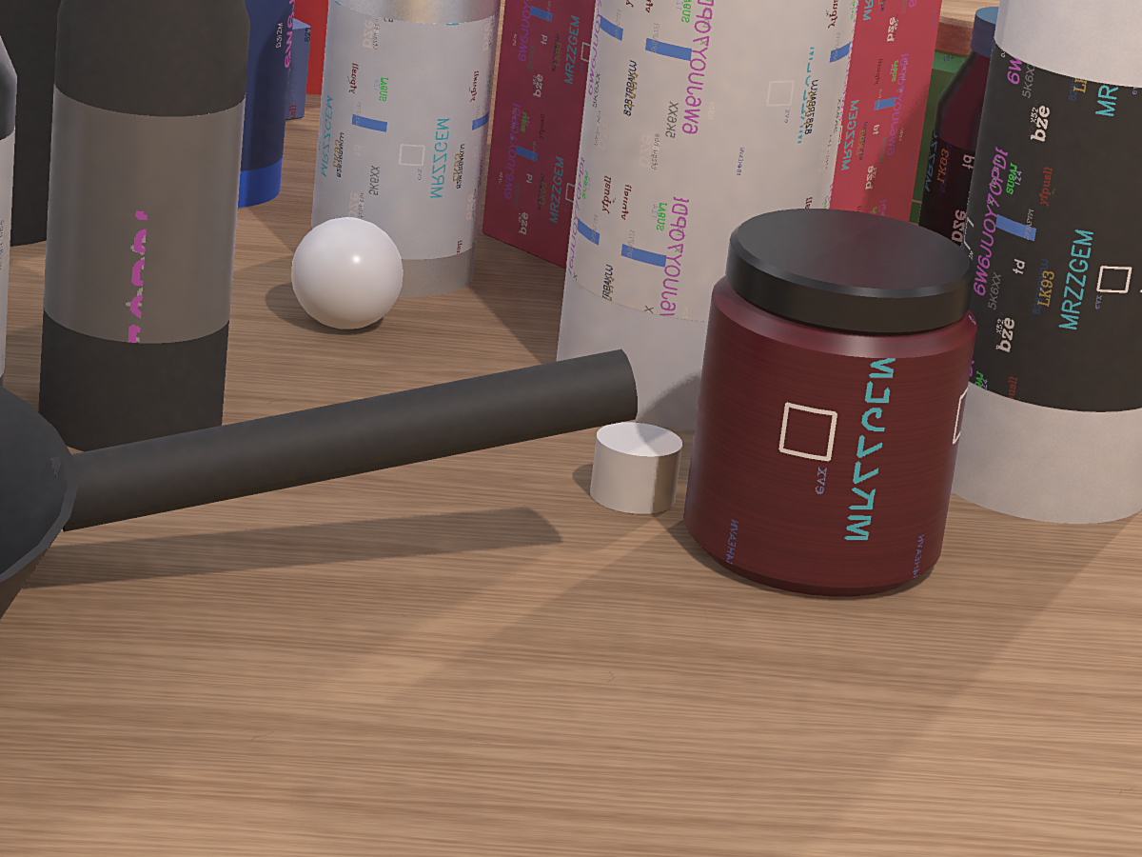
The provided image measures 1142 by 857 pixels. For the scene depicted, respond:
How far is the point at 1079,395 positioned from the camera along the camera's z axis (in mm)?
1098

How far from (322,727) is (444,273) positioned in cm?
35.3

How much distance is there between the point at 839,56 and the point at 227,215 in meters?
0.21

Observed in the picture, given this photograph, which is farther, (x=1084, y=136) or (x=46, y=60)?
(x=46, y=60)

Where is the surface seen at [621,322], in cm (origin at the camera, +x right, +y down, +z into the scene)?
(1.7, -3.6, 115.0)

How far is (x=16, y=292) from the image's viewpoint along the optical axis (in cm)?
121.0

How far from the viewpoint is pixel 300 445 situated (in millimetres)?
977

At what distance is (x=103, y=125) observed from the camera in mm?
1044

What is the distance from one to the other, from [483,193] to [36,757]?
51.7 centimetres

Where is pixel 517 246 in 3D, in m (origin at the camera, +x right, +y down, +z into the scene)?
(-0.021, -0.071, 1.310)

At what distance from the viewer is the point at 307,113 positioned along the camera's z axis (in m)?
1.44

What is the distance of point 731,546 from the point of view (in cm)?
104.2

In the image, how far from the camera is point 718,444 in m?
1.04

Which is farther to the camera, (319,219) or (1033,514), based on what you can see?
(319,219)

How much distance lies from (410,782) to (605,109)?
0.31m

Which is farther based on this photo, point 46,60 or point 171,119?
point 46,60

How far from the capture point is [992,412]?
43.71 inches
